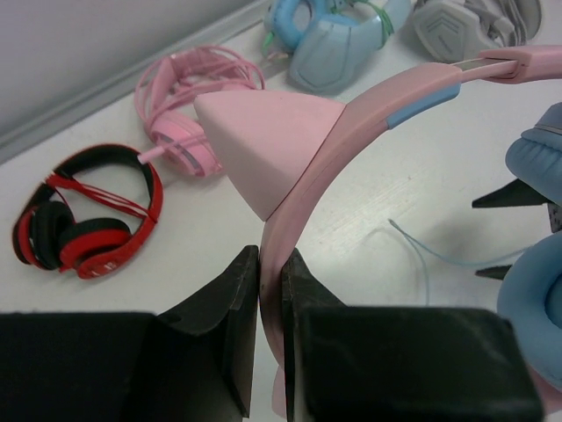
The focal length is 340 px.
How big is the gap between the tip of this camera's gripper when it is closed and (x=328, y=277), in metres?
0.357

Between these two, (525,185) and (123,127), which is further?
(123,127)

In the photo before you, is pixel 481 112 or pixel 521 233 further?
pixel 481 112

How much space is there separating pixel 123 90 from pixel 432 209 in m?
0.532

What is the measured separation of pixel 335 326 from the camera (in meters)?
0.033

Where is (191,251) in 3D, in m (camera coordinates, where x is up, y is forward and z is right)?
(-0.051, 0.496, -0.132)

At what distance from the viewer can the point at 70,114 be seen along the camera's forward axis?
55.7 centimetres

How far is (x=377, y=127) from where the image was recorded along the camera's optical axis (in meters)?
0.112

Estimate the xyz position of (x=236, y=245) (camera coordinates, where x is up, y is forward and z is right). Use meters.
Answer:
(-0.044, 0.499, -0.068)

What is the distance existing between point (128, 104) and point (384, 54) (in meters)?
0.430

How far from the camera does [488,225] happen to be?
1.686 ft

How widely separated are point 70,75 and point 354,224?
1.669 ft

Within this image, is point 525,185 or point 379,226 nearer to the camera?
point 525,185

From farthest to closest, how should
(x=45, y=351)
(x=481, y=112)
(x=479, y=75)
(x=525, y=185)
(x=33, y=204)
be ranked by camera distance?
(x=481, y=112), (x=33, y=204), (x=525, y=185), (x=479, y=75), (x=45, y=351)

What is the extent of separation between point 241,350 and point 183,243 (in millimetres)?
431

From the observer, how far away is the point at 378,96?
0.115 meters

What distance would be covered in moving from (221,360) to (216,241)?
44.4 centimetres

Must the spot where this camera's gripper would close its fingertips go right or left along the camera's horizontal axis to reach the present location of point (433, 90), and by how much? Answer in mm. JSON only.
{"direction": "right", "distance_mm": 55}

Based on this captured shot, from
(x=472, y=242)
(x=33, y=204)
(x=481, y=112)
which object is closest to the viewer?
(x=33, y=204)

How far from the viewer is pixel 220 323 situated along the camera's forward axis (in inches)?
2.60

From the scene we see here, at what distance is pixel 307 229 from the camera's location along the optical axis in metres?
0.507

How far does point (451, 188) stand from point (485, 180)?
57 millimetres

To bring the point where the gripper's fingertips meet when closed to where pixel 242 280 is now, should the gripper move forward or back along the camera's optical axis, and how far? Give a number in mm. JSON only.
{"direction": "back", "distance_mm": 46}

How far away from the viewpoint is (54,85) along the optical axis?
0.543 meters

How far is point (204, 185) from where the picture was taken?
51.9 cm

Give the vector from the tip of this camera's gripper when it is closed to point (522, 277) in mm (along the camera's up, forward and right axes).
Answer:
(-14, 16, 123)

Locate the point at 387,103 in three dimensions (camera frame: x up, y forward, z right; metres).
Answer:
(0.036, 0.110, 0.034)
